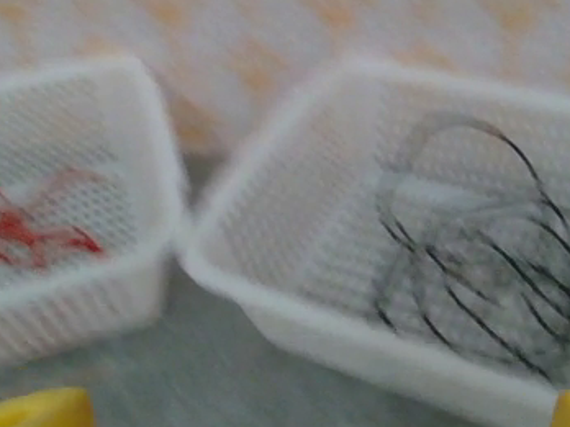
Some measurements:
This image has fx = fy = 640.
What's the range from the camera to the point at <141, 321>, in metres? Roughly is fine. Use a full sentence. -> Measured from the camera, the point at <141, 321> is 0.48 m away.
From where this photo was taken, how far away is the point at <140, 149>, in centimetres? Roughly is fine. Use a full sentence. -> The point at <140, 149> appears at a camera distance of 56 cm.
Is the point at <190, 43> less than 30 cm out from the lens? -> no
